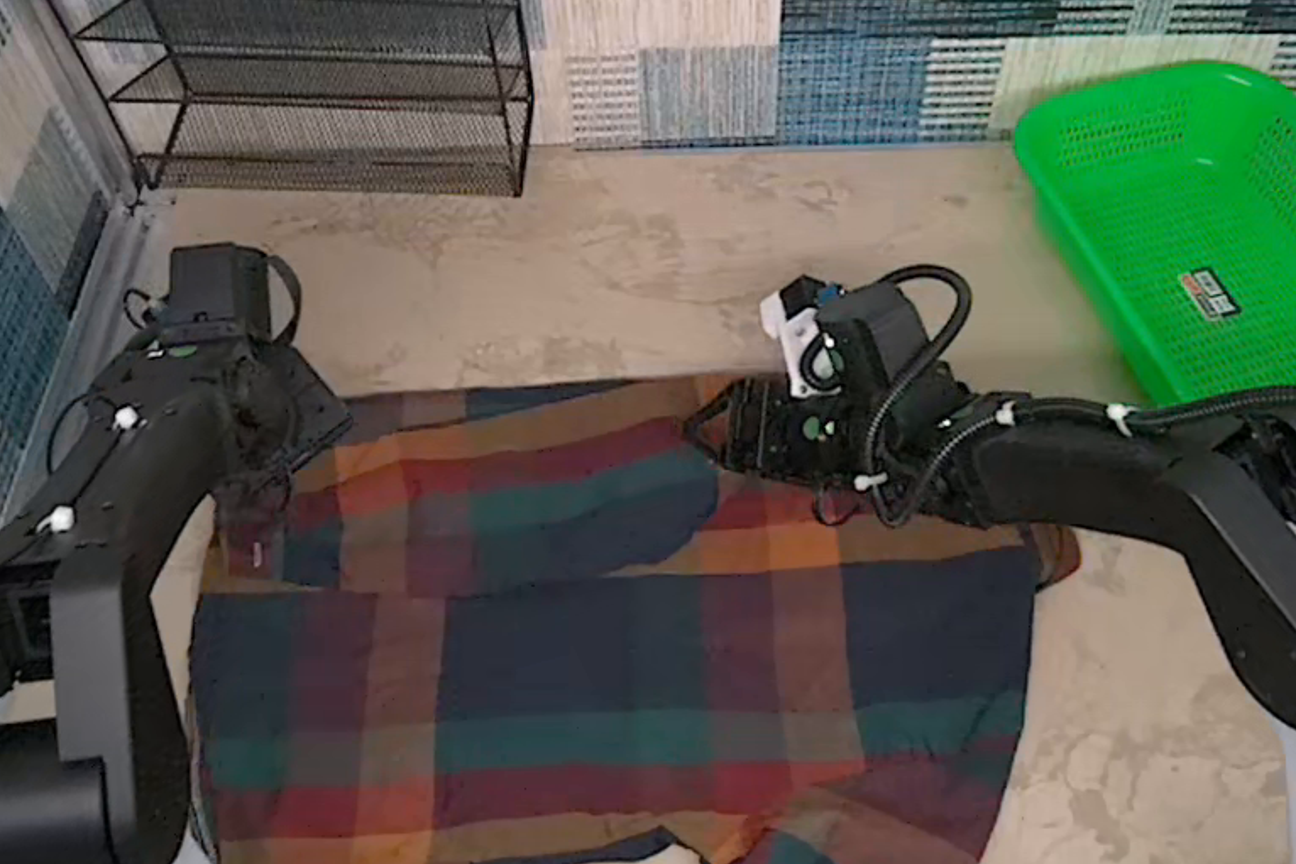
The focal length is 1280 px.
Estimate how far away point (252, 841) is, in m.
0.838
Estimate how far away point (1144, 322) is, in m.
0.986
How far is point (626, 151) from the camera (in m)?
1.273
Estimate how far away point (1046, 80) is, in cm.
123.2
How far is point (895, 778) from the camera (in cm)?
84.8
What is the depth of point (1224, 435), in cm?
59.3
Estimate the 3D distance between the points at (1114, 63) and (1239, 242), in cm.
20.3
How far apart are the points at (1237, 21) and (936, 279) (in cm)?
49.9
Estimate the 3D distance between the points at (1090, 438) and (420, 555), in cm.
51.1
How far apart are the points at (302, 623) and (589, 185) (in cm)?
48.6
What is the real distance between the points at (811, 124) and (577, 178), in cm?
23.5
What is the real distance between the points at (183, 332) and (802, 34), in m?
0.641
